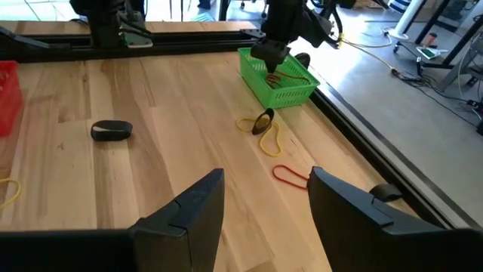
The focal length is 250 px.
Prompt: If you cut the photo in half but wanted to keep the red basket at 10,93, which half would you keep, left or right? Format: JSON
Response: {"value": "left"}

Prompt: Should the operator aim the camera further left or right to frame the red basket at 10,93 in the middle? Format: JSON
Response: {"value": "left"}

